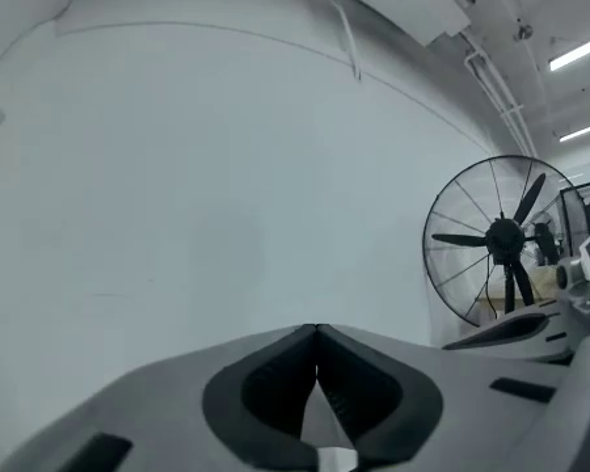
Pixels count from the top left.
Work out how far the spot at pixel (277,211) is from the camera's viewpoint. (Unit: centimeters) ~66 cm
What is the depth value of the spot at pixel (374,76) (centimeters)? ~101 cm
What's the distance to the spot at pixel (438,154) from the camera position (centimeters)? ~114 cm
